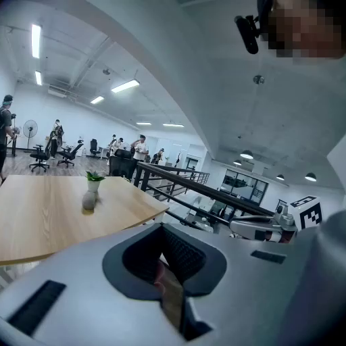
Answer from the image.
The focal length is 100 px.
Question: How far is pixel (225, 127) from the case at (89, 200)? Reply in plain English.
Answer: The distance is about 4.64 m.

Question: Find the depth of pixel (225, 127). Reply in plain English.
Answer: 3.74 m from the camera.

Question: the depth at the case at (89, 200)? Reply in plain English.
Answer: It's 0.48 m away.

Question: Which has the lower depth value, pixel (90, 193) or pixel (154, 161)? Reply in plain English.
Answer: Looks like pixel (90, 193).

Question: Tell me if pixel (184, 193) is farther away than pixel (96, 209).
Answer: Yes.

